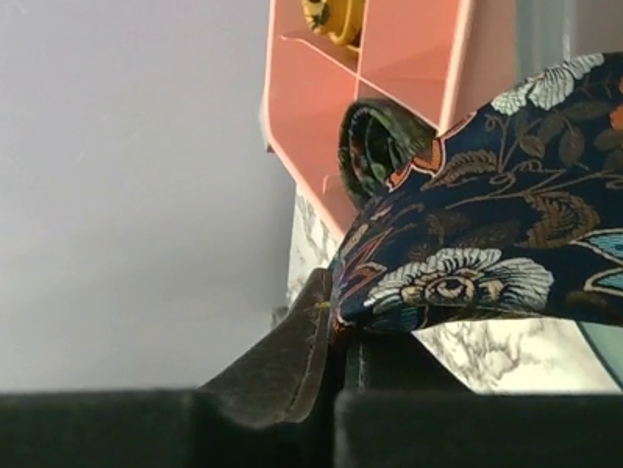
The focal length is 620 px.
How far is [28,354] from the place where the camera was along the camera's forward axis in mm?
700

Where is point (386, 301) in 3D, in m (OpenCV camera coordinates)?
(0.012, 0.011, 0.100)

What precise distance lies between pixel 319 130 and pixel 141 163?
0.31 meters

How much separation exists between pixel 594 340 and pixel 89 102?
20.01 inches

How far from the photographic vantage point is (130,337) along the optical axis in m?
0.73

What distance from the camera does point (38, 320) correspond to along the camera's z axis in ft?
2.25

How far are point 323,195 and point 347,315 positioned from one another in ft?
0.66

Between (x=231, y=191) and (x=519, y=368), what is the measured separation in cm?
44.2

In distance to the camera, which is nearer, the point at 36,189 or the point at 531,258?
the point at 531,258

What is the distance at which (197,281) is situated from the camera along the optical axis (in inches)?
28.21

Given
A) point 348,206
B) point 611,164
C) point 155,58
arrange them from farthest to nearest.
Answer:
point 155,58, point 348,206, point 611,164

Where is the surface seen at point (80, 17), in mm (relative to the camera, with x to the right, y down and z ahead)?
(-206, -194, 559)

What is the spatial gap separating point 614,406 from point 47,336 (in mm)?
735

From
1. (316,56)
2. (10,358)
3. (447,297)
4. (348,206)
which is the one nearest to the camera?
(447,297)

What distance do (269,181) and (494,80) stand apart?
0.52 metres

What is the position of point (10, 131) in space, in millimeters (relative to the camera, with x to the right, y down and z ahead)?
(-277, -95, 588)

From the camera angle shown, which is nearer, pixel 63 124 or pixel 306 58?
pixel 306 58

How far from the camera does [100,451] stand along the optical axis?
0.03m

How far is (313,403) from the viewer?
7.3cm

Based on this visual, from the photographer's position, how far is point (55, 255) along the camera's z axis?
25.78 inches

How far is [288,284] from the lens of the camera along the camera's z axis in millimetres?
715

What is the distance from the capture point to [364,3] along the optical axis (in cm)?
28.7

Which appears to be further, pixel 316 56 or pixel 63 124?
pixel 63 124
